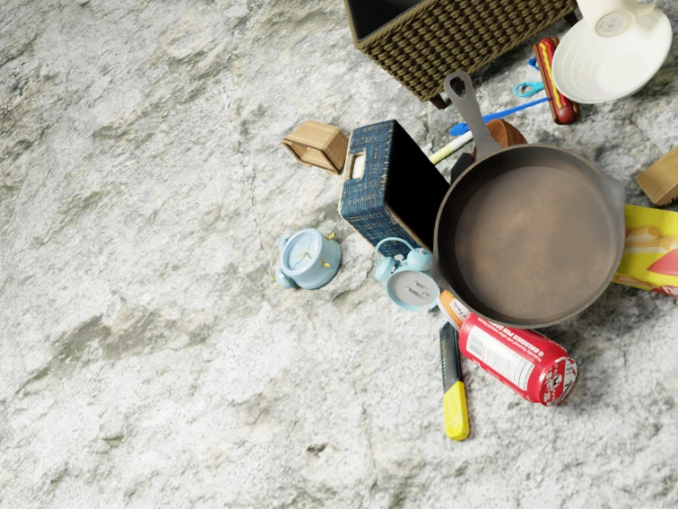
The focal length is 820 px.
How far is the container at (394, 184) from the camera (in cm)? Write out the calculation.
Edges: (394, 120), (394, 237)
Real size across the line of sight ~ 16.2 cm
Size in pixels = 237 - 120 = 117 px
Depth = focal length * real size / size in pixels = 820 * 16.2 / 117 = 113.5 cm
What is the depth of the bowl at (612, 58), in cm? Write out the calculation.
Edges: (553, 56), (667, 56)
Real size across the line of sight ~ 16.1 cm
Size in pixels = 667 - 553 = 114 px
Depth = focal length * real size / size in pixels = 820 * 16.1 / 114 = 115.8 cm
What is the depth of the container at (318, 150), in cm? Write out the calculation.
Edges: (282, 139), (345, 161)
Real size across the line of sight ~ 11.3 cm
Size in pixels = sqrt((345 - 282)**2 + (161 - 139)**2) = 67 px
Depth = focal length * real size / size in pixels = 820 * 11.3 / 67 = 138.3 cm
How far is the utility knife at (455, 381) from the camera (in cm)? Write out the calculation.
Edges: (451, 323), (458, 441)
Real size across the line of sight ~ 15.0 cm
Size in pixels = sqrt((458 - 451)**2 + (441 - 323)**2) = 118 px
Depth = focal length * real size / size in pixels = 820 * 15.0 / 118 = 104.2 cm
